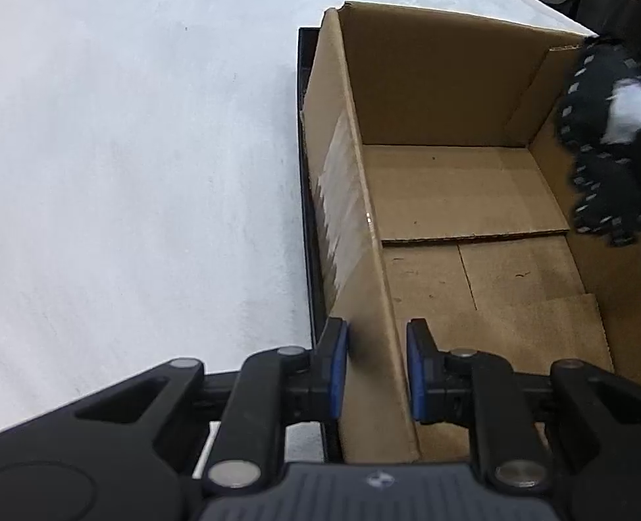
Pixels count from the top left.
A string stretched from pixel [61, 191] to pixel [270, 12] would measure 21.9 cm.
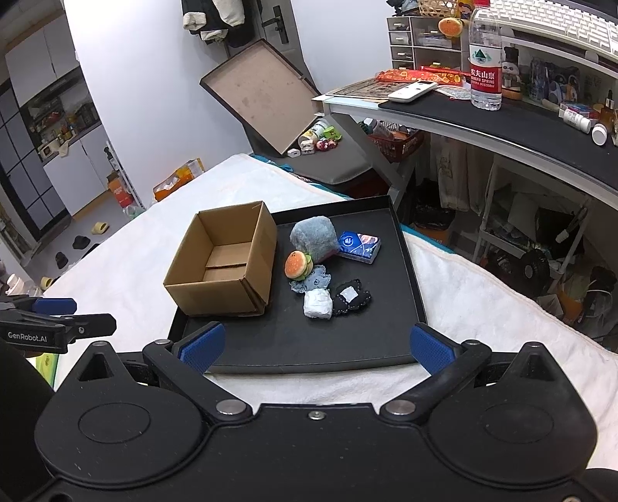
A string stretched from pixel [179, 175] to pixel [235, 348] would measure 147.3 cm.
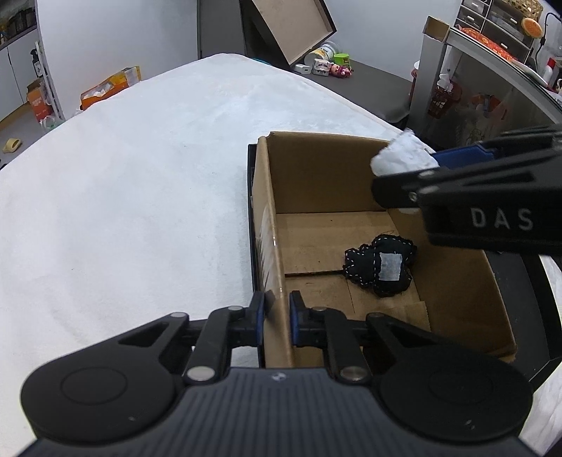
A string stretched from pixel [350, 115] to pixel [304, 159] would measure 26.4 cm.
